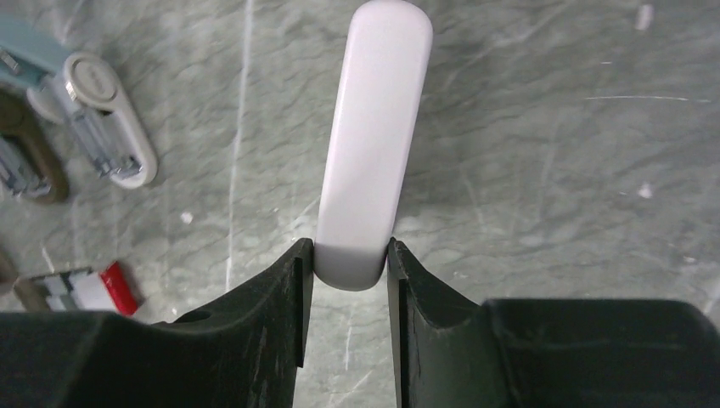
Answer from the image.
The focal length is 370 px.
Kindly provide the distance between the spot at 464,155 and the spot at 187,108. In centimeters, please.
13.7 cm.
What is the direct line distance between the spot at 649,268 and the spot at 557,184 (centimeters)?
5.6 cm.
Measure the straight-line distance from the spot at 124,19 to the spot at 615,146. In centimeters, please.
22.9 cm.
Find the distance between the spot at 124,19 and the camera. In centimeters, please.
17.5 cm.
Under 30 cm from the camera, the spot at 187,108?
Yes.
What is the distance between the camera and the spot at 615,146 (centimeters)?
14.9 cm.
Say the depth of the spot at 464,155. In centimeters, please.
16.2 cm.
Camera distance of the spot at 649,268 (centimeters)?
16.1 cm.
